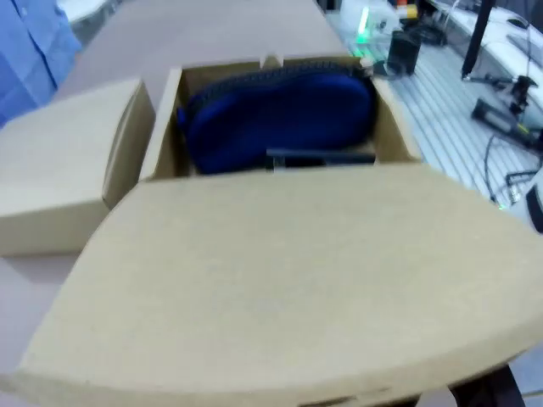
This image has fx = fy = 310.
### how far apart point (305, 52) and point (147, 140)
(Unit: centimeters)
distance from point (305, 52) to point (147, 140) is roughly 33.3 centimetres

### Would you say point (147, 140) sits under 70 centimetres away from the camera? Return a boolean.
True

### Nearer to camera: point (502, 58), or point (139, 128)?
Of point (502, 58) and point (139, 128), the lower depth value goes to point (139, 128).

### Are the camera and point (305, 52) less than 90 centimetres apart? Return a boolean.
True

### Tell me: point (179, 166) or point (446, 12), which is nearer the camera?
Of the two, point (179, 166) and point (446, 12), the one nearest the camera is point (179, 166).

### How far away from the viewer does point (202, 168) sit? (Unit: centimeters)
The camera depth at point (202, 168) is 33.4 centimetres.

